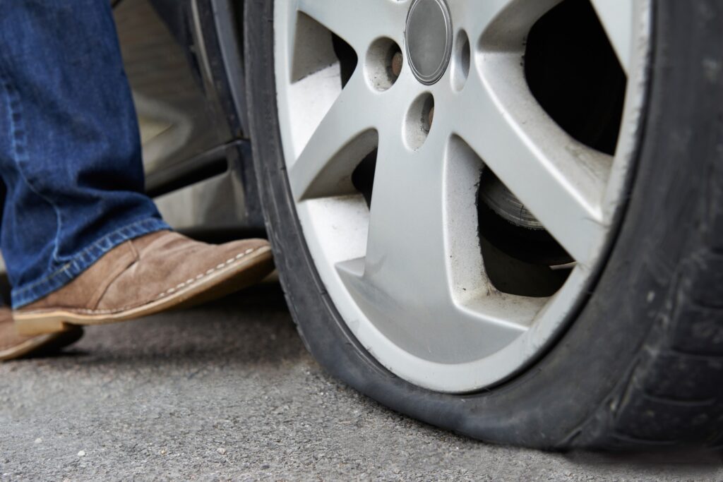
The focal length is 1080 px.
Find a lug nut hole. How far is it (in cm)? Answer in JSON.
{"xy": [460, 61], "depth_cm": 81.3}
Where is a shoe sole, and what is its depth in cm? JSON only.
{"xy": [164, 303], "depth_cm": 102.8}
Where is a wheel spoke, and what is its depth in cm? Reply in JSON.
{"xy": [417, 260], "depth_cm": 84.8}
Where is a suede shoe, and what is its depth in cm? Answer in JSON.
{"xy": [147, 280], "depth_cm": 104.5}
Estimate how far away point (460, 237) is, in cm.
82.9
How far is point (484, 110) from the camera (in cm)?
78.8
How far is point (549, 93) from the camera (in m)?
0.841
